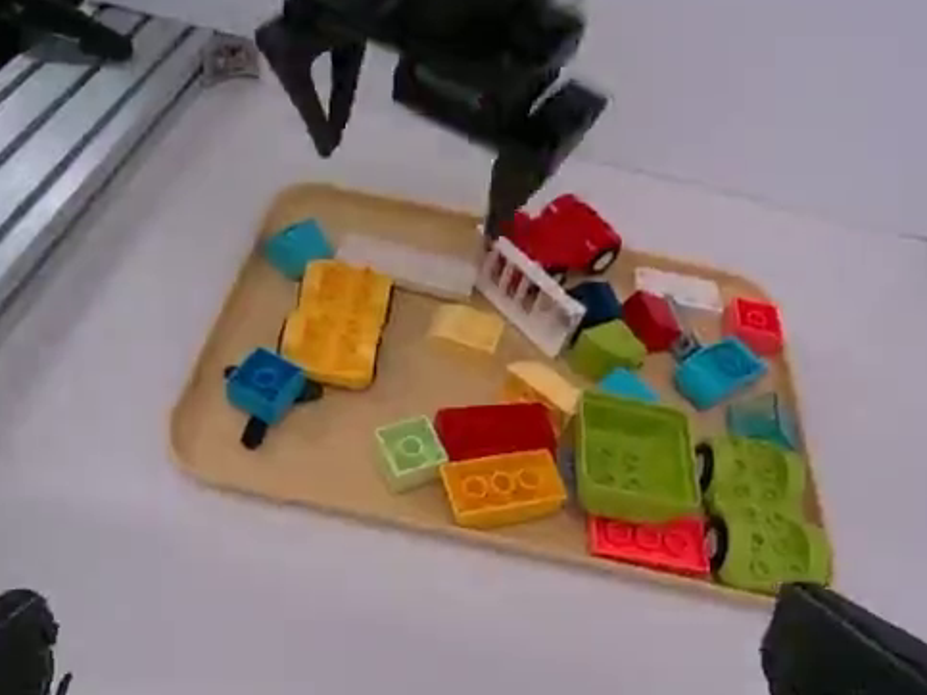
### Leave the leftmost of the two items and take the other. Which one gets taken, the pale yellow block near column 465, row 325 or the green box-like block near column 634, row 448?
the green box-like block

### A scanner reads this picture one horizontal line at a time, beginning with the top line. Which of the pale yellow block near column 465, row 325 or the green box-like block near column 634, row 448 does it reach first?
the pale yellow block

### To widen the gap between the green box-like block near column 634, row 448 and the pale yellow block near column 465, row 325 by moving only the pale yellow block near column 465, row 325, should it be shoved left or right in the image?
left

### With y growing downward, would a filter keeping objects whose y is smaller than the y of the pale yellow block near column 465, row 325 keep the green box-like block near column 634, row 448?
no

